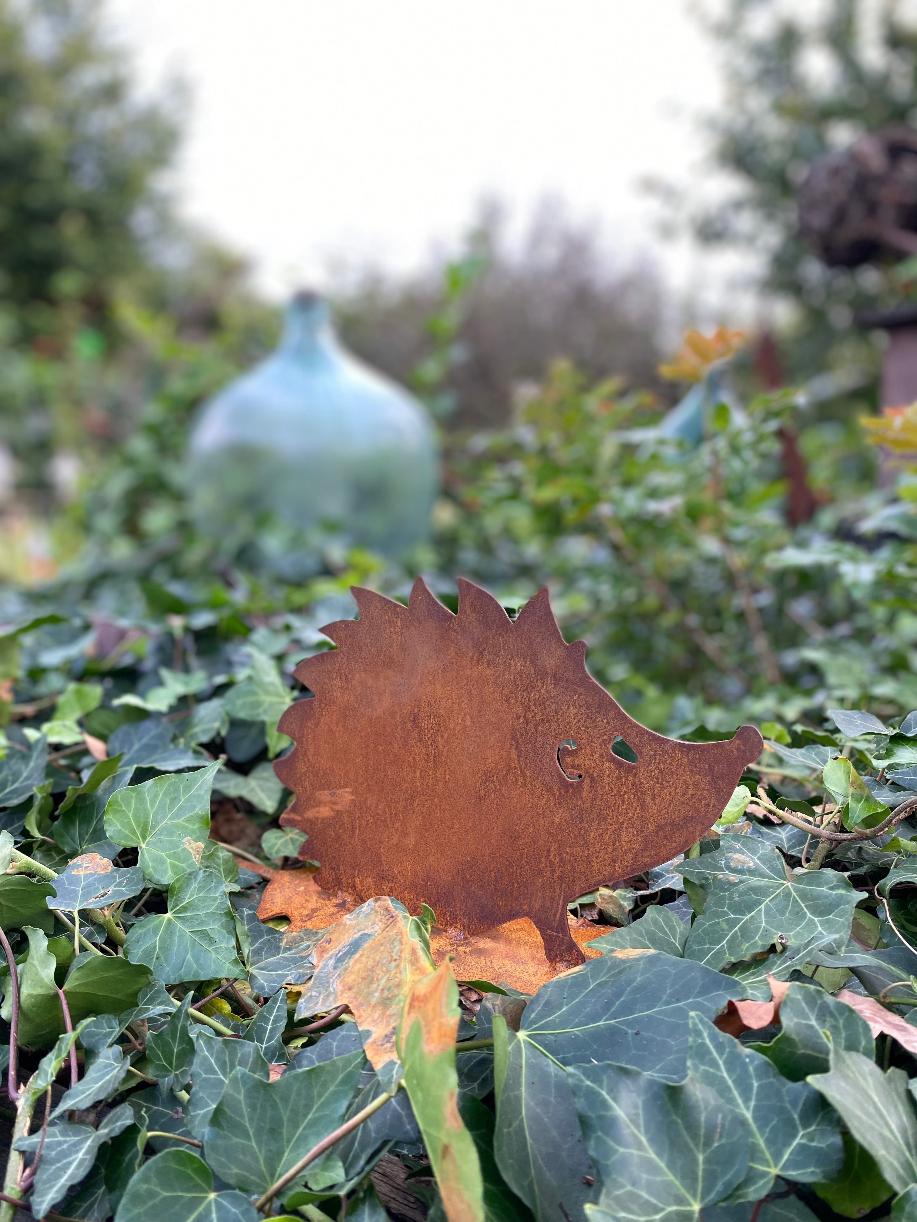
the blurred glass vase depth from viewpoint:
66.5 inches
nearer of point [244, 467] and the ivy stem at [319, 1149]:
the ivy stem at [319, 1149]
lens-to-fallen maple leaf at [368, 973] distance:
19.1 inches
point [375, 765] farther than the ivy leaf at [625, 1011] by:
4.1 inches
